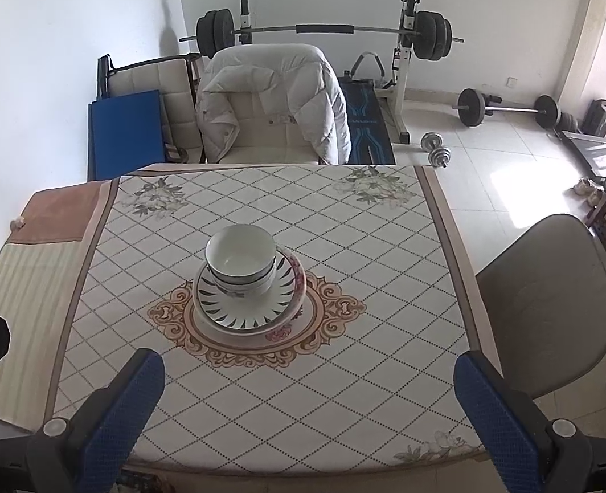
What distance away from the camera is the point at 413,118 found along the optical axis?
232.9 cm

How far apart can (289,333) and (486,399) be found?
53.4 centimetres

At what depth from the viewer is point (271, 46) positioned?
1171 mm

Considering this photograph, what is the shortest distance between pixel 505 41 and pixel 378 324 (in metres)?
2.61

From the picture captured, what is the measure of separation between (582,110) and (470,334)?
120.64 inches

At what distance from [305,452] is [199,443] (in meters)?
0.17

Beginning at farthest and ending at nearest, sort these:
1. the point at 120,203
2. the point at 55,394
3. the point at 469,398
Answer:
the point at 120,203
the point at 55,394
the point at 469,398

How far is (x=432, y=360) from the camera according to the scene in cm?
56.4

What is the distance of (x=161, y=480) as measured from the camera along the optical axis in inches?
35.79

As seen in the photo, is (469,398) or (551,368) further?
(551,368)

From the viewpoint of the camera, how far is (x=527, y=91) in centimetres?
231.4

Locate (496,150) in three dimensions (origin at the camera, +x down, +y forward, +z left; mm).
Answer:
(-679, 2127, -1348)

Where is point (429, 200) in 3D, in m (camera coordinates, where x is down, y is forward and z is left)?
(-0.110, 0.800, -0.301)

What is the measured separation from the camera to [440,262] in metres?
0.69

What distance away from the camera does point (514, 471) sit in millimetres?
70

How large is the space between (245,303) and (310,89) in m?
0.91

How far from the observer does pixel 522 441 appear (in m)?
0.07

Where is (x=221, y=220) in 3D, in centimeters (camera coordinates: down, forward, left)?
(-5.8, 77.7, 18.3)

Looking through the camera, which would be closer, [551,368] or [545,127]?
[551,368]

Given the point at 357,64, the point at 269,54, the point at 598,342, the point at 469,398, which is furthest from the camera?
the point at 357,64

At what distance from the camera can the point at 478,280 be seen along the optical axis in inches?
35.34

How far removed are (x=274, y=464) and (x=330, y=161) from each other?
3.798ft

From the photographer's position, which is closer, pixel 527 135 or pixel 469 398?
pixel 469 398
